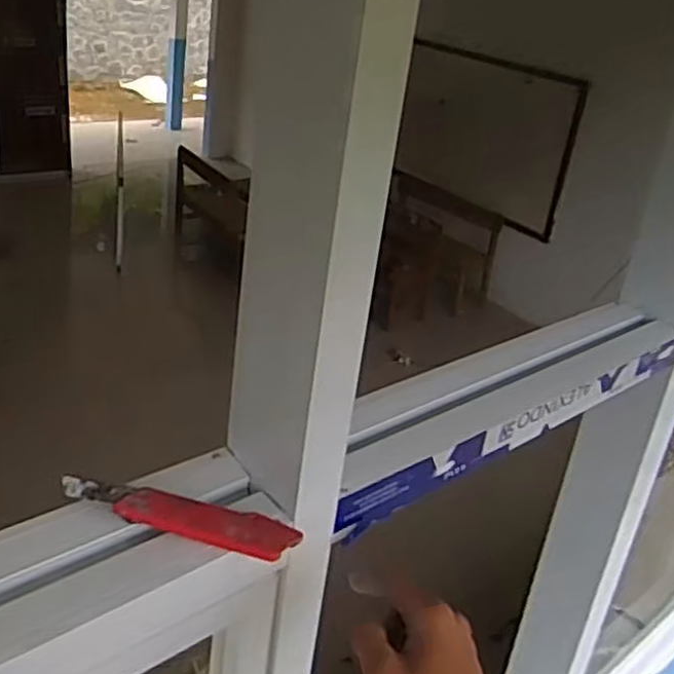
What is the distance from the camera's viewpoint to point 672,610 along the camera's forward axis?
5.522 ft

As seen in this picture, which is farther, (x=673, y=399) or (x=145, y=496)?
(x=673, y=399)

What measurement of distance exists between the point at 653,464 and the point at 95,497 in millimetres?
825

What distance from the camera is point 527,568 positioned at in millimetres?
1277

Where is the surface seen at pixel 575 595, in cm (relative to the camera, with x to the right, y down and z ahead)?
(37.4, 39.4, 121.6)

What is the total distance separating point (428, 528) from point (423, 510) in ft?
0.109

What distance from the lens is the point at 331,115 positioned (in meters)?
0.436

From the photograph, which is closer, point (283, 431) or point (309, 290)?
point (309, 290)

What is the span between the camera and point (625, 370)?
856 millimetres

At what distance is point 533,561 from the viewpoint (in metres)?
1.261

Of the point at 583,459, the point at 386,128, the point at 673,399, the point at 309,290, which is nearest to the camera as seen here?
the point at 386,128

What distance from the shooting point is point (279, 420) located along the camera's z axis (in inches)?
22.04

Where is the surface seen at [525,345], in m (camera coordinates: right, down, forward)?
(0.273, 0.006, 1.063)

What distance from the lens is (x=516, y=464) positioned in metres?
1.223

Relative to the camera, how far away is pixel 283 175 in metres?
0.489

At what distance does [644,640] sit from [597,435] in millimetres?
759

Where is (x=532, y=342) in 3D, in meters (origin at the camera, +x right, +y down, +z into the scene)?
(0.282, 0.002, 1.057)

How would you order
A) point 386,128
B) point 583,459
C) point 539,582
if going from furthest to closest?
1. point 539,582
2. point 583,459
3. point 386,128

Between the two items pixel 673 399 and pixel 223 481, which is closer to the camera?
pixel 223 481

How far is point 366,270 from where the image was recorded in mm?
501

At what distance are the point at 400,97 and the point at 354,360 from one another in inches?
7.65

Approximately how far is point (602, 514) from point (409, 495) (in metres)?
0.578

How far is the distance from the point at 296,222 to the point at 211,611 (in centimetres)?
32.2
